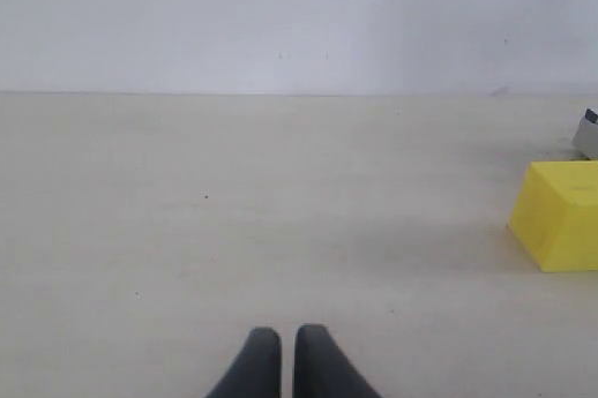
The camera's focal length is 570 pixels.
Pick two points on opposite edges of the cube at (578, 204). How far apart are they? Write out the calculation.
True size ≈ 8.3 cm
Opposite edges: (578, 162), (578, 270)
Size in the image = 270 - 162 = 108 px
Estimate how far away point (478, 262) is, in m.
0.424
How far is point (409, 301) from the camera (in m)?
0.384
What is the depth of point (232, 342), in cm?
34.6
